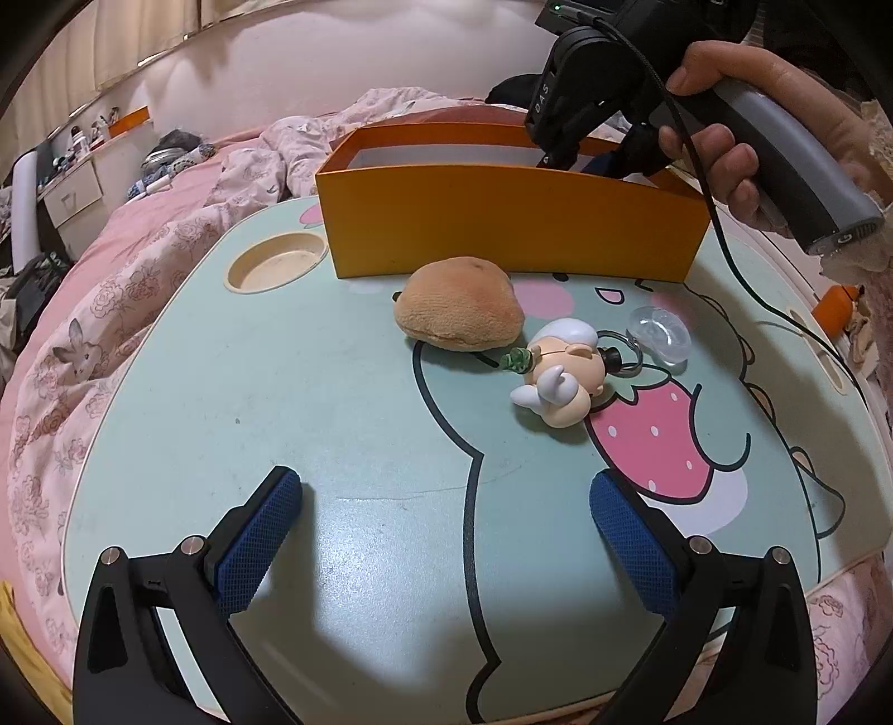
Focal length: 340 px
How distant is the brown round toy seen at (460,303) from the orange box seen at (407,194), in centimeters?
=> Approximately 7.3 centimeters
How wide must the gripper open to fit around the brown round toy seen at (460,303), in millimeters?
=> Approximately 50 millimeters
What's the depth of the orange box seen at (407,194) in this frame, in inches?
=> Approximately 6.2 inches
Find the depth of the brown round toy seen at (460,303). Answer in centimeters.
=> Approximately 13.0 centimeters
